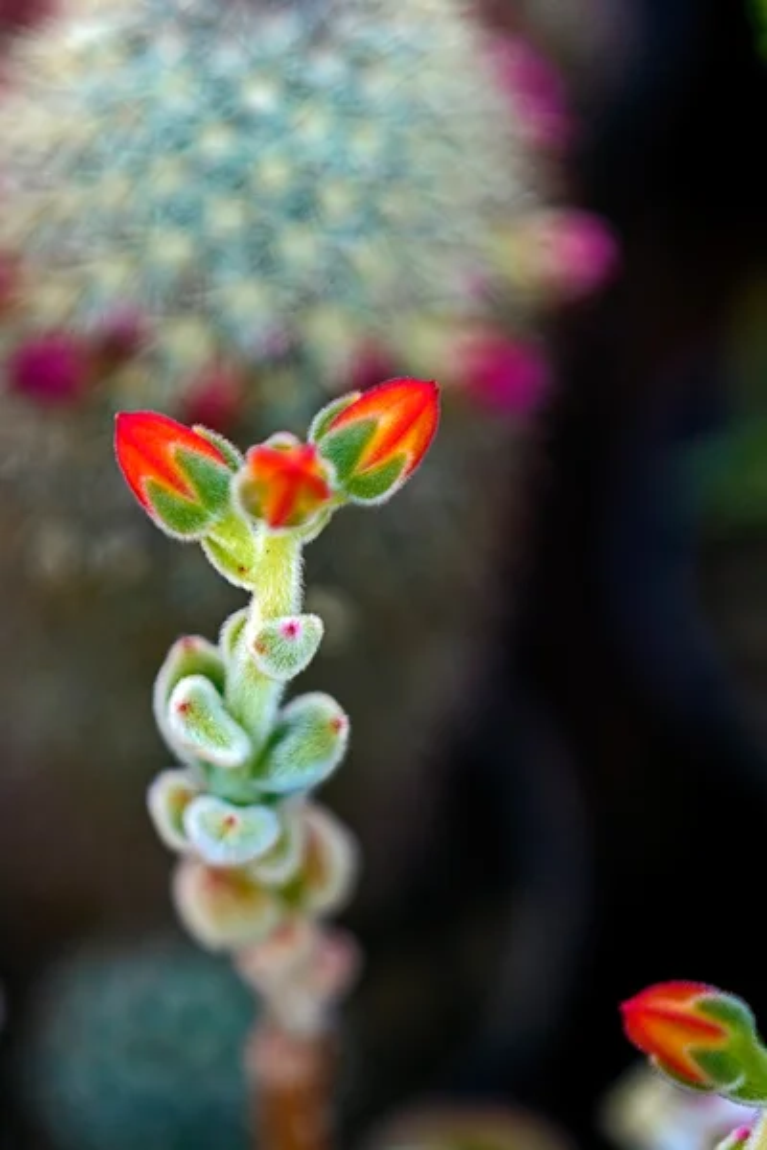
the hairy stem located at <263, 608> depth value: 30.5 cm.
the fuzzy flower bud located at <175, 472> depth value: 31.0 cm.
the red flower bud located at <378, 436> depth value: 31.0 cm.
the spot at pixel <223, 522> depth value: 31.5 cm.
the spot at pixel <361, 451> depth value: 30.9 cm.
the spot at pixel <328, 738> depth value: 32.9 cm.
